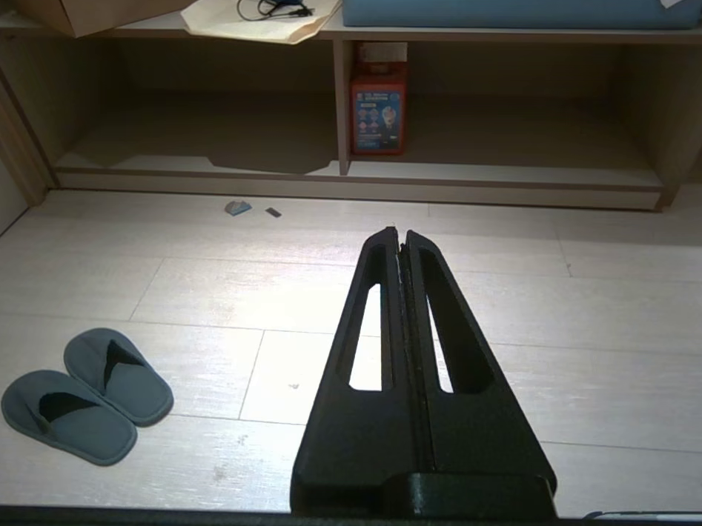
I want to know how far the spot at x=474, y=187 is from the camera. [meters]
1.18 m.
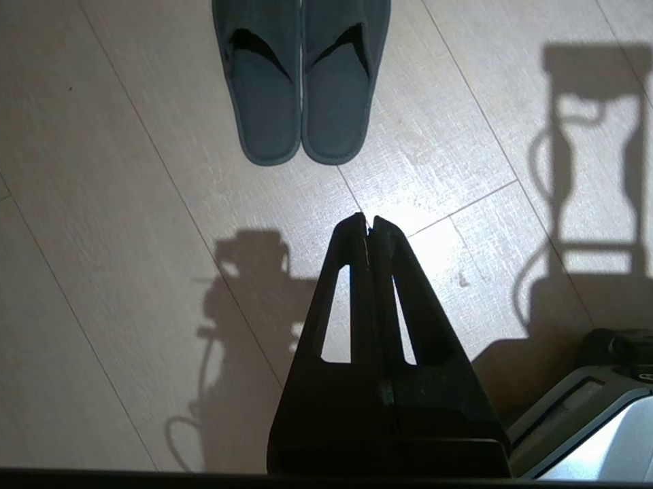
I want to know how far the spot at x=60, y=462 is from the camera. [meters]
0.57 m.
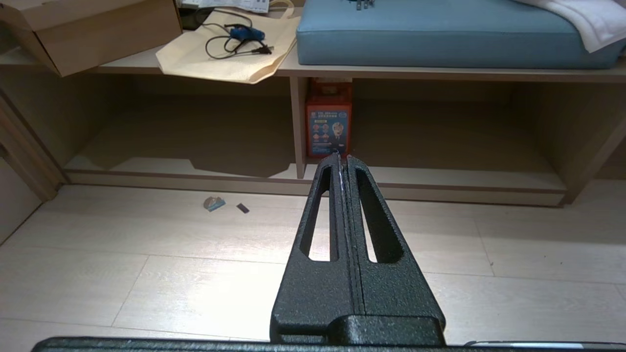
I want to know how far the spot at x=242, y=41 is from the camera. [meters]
0.81 m.
